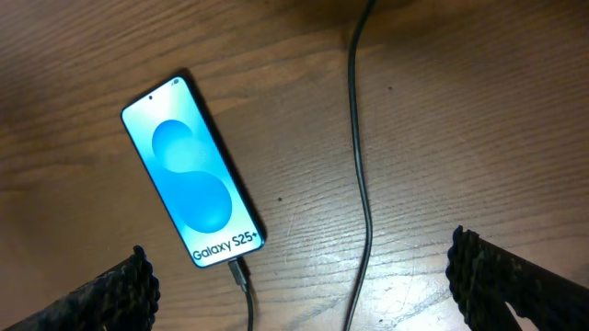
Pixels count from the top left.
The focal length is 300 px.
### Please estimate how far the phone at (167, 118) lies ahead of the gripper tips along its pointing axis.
about 0.168 m

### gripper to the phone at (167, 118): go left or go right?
left

